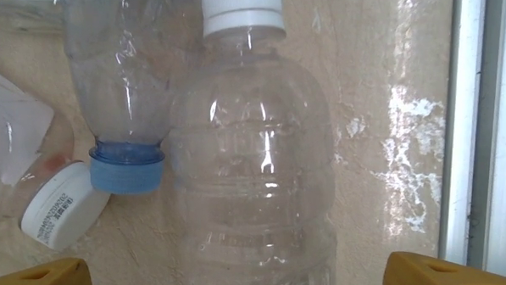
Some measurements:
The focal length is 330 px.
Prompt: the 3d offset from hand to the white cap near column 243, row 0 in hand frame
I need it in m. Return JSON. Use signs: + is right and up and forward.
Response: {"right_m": 0.003, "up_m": 0.068, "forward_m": 0.053}

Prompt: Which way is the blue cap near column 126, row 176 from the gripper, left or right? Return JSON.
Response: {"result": "left"}

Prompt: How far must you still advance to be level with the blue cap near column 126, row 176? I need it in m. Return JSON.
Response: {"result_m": 0.051}

